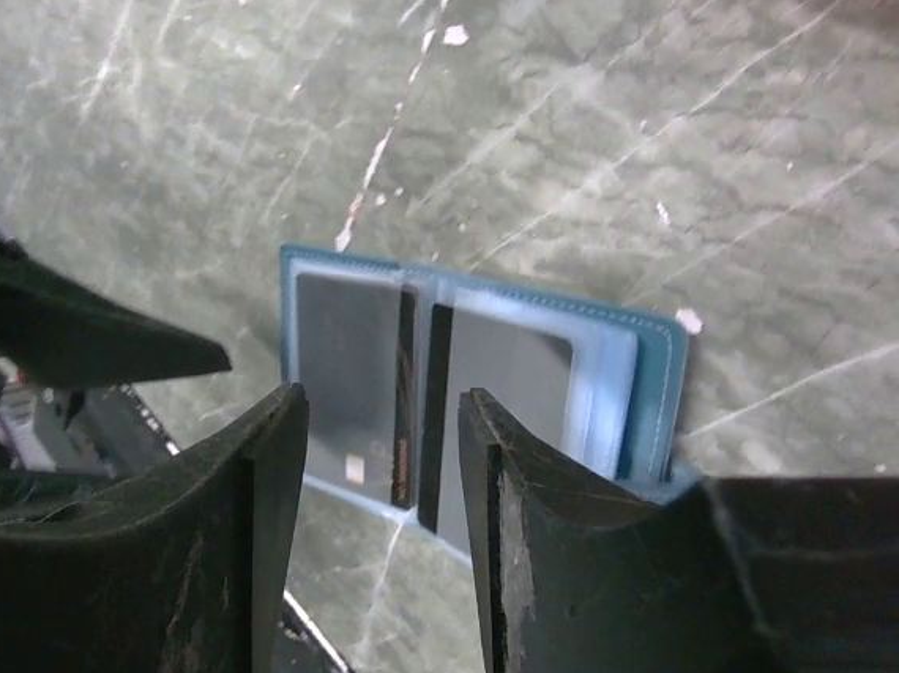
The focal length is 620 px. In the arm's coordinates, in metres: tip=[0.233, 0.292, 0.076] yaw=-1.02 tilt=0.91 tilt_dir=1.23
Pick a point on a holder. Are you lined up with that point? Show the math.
Holder: at (655, 369)
Where the gripper would land, going straight down: (507, 344)
Error right in the picture ≈ 0.043 m
Error up in the picture ≈ -0.001 m
Picture right, in the arm's axes = (cos(yaw), sin(yaw)) = (cos(-1.02), sin(-1.02)) = (0.523, -0.852)
Picture up, in the arm's axes = (-sin(yaw), cos(yaw)) = (0.852, 0.523)
Move = error right * picture right + error up * picture up = 0.043 * (0.523, -0.852) + (-0.001) * (0.852, 0.523) = (0.022, -0.037) m
Goal = tip + move = (0.233, 0.292) + (0.022, -0.037) = (0.255, 0.255) m
Distance to move = sqrt(0.022^2 + (-0.037)^2) = 0.043 m
Lined up (within 0.02 m)? 0.043 >= 0.02, so no
